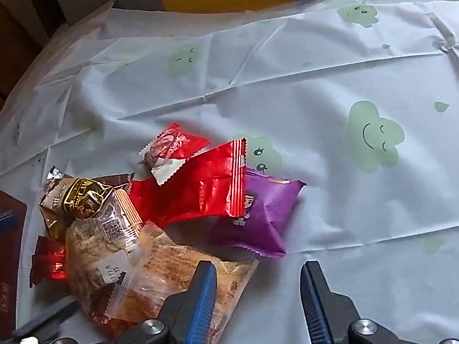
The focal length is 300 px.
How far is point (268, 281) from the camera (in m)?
0.192
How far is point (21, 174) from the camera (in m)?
0.358
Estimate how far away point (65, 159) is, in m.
0.324
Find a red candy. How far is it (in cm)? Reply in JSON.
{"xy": [208, 185], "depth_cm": 20.9}
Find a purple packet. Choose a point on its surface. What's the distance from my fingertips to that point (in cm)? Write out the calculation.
Where the fingertips would meet: pixel (260, 271), depth ~ 12.9 cm
Purple packet: pixel (271, 198), depth ~ 19.4 cm
Ahead = object depth - fingertip depth = 19.4 - 12.9 = 6.5 cm
Right of the fingertips ~ 0.8 cm
Down from the fingertips ~ -3.0 cm
Distance = sqrt(ahead**2 + right**2 + down**2) = sqrt(6.5**2 + 0.8**2 + (-3.0)**2) = 7.2 cm
